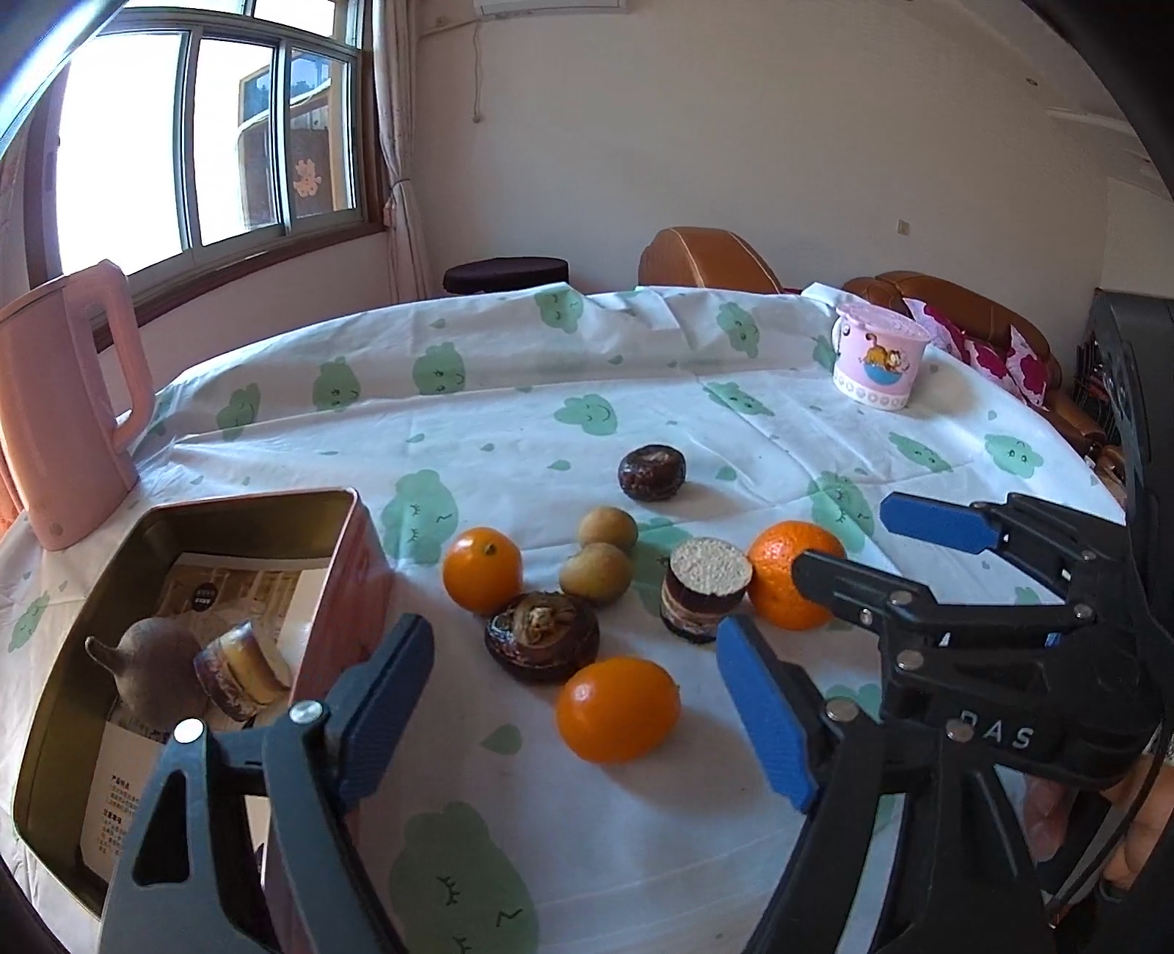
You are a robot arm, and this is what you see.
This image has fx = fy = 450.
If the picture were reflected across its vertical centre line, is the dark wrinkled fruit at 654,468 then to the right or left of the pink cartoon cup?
Right
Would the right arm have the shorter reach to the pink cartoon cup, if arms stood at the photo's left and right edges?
Yes
